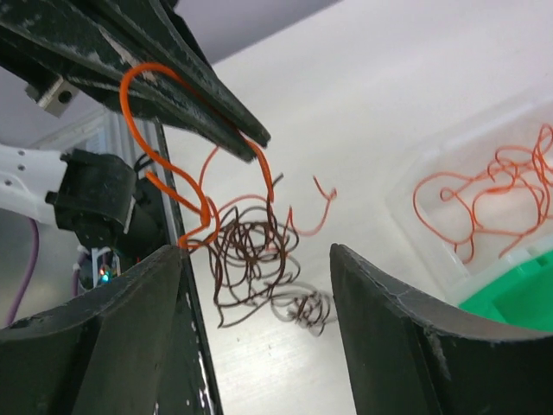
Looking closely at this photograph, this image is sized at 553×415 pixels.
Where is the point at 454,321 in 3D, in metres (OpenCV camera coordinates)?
(0.035, 0.022, 0.075)

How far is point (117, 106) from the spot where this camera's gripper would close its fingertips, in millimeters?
86

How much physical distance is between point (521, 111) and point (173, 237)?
391mm

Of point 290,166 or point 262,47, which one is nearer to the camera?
point 290,166

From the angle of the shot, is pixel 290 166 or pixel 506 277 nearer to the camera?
pixel 506 277

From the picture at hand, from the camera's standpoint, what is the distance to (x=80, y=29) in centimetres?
10.6

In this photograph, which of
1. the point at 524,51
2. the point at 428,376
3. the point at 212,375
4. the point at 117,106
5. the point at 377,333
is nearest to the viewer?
the point at 428,376

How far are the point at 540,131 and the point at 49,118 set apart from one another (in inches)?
27.97

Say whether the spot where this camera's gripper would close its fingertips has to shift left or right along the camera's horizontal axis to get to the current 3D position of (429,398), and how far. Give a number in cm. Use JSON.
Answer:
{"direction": "right", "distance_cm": 3.6}

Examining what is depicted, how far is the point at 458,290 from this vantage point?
31.7 cm

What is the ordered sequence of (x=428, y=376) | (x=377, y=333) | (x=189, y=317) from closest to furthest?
(x=428, y=376)
(x=377, y=333)
(x=189, y=317)

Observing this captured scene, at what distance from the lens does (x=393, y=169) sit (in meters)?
0.43

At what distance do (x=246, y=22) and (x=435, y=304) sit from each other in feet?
2.09

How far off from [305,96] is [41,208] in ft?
1.17

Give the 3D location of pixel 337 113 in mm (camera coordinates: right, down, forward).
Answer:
(79, -123, 493)

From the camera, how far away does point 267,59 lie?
58.5 cm

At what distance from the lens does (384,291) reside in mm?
95

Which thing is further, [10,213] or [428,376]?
[10,213]

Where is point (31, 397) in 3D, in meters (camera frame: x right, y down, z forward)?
(-0.038, 0.029, 0.055)

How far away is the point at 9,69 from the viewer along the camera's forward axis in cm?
14.2

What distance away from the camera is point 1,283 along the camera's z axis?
52.2cm

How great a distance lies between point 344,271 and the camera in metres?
0.13

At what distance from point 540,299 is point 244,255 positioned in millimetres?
281

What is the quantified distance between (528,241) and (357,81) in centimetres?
28.3

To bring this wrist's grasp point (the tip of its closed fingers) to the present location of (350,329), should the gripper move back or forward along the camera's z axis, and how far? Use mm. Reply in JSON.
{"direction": "back", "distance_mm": 30}

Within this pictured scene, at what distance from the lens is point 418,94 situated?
0.47 metres

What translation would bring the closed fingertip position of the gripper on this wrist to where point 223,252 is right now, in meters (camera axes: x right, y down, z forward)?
(-0.054, 0.036, 0.291)
